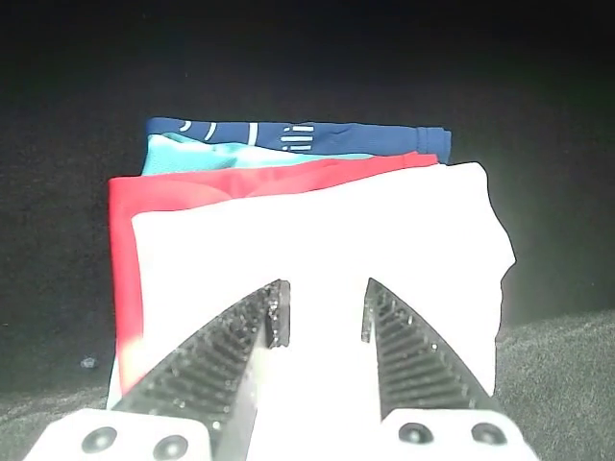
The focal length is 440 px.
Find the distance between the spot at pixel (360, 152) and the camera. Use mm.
Maybe 255 mm.
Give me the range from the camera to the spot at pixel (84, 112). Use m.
It's about 0.265 m away.
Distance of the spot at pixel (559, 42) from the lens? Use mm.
Approximately 359 mm.
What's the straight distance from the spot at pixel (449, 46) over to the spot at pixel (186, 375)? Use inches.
Somewhere around 12.9 in.
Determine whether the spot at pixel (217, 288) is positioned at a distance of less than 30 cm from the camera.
yes
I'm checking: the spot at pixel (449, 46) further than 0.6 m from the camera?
no
